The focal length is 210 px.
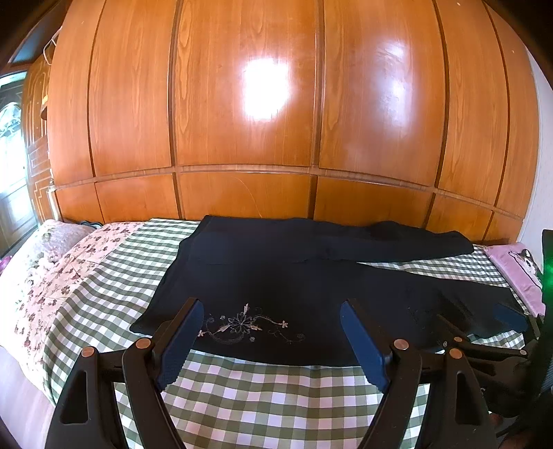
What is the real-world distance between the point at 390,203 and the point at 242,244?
0.439 metres

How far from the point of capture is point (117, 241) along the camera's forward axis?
1.603ft

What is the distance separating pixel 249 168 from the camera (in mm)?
549

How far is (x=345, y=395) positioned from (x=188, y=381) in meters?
0.200

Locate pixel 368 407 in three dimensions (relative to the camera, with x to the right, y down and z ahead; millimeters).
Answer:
(118, 208, 181)

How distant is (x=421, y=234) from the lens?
526 mm

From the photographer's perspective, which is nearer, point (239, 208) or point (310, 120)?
point (310, 120)

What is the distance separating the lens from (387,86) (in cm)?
38.8

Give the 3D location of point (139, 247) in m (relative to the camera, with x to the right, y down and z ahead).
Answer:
(-0.349, 0.020, 0.473)

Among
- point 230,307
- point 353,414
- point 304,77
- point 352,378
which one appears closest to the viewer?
point 353,414

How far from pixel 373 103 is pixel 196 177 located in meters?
0.535

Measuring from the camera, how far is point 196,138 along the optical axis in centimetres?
51.2

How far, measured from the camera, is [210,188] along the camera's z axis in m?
0.586

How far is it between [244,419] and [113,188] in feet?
2.589

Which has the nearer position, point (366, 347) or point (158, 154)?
point (366, 347)

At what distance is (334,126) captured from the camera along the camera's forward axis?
1.540 feet

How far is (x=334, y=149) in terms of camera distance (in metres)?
0.500
